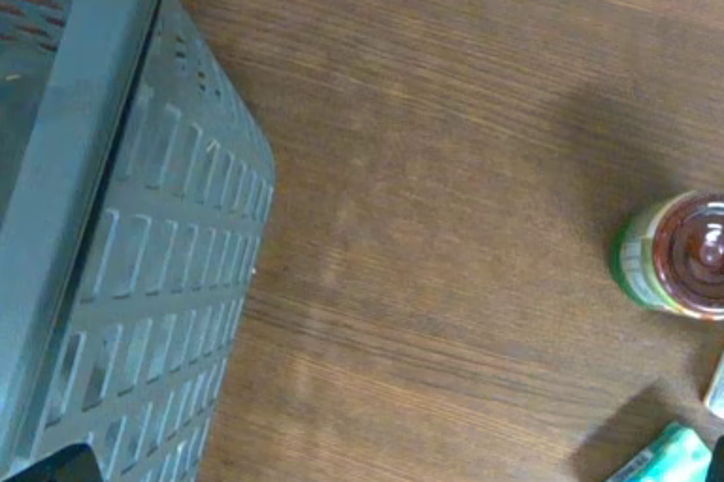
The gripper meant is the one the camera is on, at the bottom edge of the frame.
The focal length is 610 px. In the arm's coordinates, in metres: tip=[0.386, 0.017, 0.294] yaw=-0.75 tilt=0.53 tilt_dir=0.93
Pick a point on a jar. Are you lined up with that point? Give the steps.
Jar: at (694, 260)
Going straight down, the gripper lands at: (438, 343)
Offset right in the image: about 0.133 m
Offset up in the image: about 0.048 m
Image right, in the arm's axes = (cos(yaw), sin(yaw)) = (cos(-0.75), sin(-0.75)) = (0.732, -0.682)
Image up, in the arm's axes = (-sin(yaw), cos(yaw)) = (0.682, 0.732)
Move = offset right * image right + offset up * image up = 0.133 * (0.732, -0.682) + 0.048 * (0.682, 0.732) = (0.130, -0.056) m
New position = tip + move = (0.386, 0.017) + (0.130, -0.056) = (0.516, -0.039) m
Distance to move = sqrt(0.130^2 + (-0.056)^2) = 0.142 m
Lined up (within 0.02 m)? 0.142 >= 0.02, so no
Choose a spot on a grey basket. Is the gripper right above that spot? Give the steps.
Grey basket: at (40, 160)
Going straight down, the gripper lands at: (438, 343)
Offset right in the image: about -0.090 m
Offset up in the image: about 0.060 m
Image right, in the arm's axes = (cos(yaw), sin(yaw)) = (cos(-0.75), sin(-0.75)) = (0.732, -0.682)
Image up, in the arm's axes = (-sin(yaw), cos(yaw)) = (0.682, 0.732)
Move = offset right * image right + offset up * image up = -0.090 * (0.732, -0.682) + 0.060 * (0.682, 0.732) = (-0.025, 0.105) m
New position = tip + move = (0.386, 0.017) + (-0.025, 0.105) = (0.361, 0.122) m
Distance to move = sqrt((-0.025)^2 + 0.105^2) = 0.108 m
Lined up (within 0.02 m)? 0.108 >= 0.02, so no
